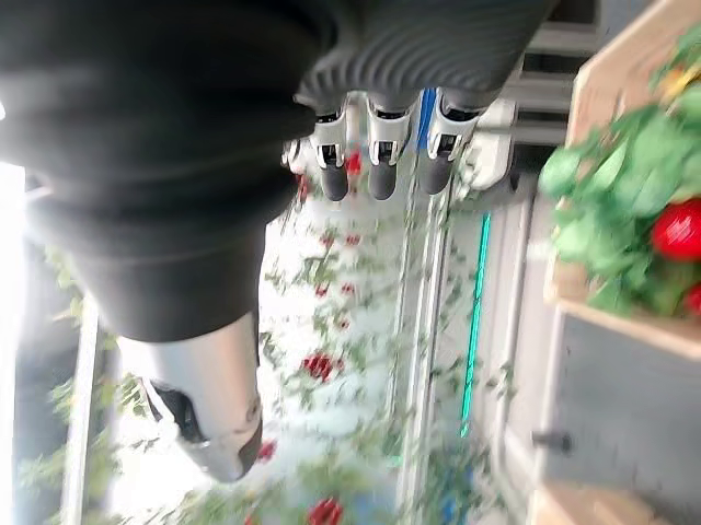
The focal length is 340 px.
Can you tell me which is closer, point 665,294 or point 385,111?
point 385,111

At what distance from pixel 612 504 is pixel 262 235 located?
620 millimetres

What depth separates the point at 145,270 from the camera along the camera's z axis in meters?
0.069

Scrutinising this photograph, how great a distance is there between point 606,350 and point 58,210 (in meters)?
0.704

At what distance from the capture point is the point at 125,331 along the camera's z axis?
0.258ft

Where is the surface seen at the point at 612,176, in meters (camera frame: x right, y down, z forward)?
(0.253, -0.092, 0.312)

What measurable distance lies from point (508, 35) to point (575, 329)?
2.316 ft

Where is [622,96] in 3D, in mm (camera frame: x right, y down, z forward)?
(376, -236, 445)

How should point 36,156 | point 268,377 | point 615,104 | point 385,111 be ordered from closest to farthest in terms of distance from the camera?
1. point 36,156
2. point 385,111
3. point 615,104
4. point 268,377

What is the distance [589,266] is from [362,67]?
0.377 m

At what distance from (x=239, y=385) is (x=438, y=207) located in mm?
916

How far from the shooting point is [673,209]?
0.319 m

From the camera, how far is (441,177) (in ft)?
0.557

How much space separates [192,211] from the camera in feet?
0.207

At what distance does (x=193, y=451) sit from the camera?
3.97 inches

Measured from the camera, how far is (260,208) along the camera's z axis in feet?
0.230

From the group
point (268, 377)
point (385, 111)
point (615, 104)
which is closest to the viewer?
point (385, 111)

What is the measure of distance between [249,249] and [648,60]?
0.559 meters

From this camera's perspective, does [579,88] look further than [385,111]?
Yes

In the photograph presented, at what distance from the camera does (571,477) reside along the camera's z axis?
608 mm

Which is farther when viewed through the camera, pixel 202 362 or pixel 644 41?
pixel 644 41

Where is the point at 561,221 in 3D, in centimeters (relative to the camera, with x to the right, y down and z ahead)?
(23.6, -5.9, 35.8)

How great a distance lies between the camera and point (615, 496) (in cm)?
47.1
